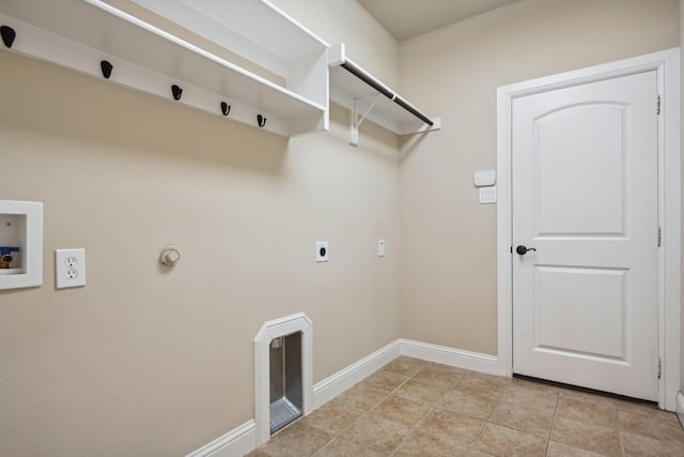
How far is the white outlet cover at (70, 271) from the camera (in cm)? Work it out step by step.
Opposite edges: (70, 248), (70, 288)
Real span ≈ 12.1 cm
Apparent span = 288 - 248 = 40 px
Focal length ≈ 360 px
Depth = focal length * real span / apparent span = 360 * 12.1 / 40 = 108.9 cm
